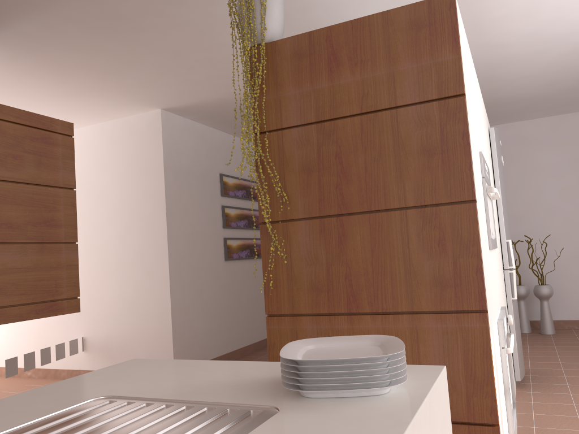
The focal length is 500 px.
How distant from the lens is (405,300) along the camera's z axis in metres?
1.92

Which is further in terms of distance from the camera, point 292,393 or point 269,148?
point 269,148

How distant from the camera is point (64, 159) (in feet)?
10.2

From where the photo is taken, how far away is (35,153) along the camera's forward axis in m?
2.93

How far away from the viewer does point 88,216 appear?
4949 millimetres

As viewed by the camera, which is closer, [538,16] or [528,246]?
[538,16]

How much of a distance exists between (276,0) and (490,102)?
12.0 ft

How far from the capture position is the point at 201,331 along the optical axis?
4868 mm

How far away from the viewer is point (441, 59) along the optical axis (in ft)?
6.25

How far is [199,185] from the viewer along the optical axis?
5.08 meters

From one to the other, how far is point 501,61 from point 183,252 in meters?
3.22

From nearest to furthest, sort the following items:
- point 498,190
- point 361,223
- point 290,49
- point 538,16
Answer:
point 361,223 < point 290,49 < point 538,16 < point 498,190

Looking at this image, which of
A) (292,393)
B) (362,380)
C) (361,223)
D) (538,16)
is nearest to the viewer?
(362,380)

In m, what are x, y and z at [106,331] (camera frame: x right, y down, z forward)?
(-1.75, 1.09, 4.79)

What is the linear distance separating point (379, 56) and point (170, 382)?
4.95ft

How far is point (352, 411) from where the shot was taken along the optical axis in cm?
77

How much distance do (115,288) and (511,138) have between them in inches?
191

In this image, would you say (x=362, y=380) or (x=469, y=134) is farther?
(x=469, y=134)

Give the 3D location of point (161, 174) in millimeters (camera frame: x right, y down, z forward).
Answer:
(-1174, -391, 4598)

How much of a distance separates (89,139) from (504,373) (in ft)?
14.1

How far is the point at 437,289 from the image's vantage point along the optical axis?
188 centimetres

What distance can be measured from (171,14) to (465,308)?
7.51ft

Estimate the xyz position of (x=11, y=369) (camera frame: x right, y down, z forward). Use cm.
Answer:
(-217, 119, 390)
